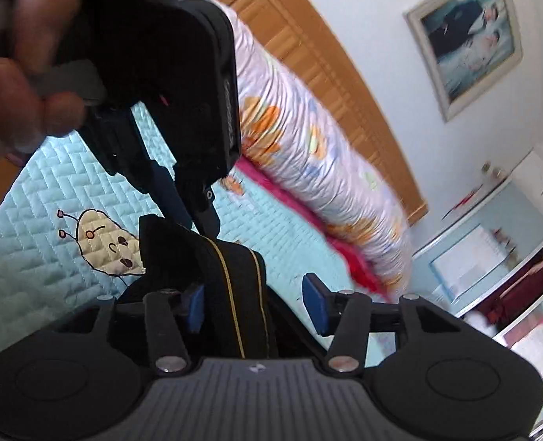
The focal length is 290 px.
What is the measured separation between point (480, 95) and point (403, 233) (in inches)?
45.92

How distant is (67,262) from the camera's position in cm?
20.3

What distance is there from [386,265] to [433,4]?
4.150 ft

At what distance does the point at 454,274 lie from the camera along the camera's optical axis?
2.092 metres

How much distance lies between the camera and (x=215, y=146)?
0.123m

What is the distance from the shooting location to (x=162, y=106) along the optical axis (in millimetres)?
107

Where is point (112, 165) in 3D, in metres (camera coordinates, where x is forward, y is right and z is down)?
(0.169, -0.103, -0.036)

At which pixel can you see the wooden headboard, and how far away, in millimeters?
(317,50), 924 millimeters

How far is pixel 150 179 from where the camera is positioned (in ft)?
0.607

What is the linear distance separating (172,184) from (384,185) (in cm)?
98.6

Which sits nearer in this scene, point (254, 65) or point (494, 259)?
point (254, 65)

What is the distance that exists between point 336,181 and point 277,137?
9.15 inches

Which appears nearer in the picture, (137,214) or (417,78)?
(137,214)

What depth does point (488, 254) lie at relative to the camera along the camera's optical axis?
1.952 meters

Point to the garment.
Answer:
[234, 278]

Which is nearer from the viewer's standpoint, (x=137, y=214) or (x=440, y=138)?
(x=137, y=214)

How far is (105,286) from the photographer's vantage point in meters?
0.225

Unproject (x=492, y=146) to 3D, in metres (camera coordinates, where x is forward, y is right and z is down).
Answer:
(1.719, 1.696, -0.539)

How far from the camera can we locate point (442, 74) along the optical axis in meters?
1.234
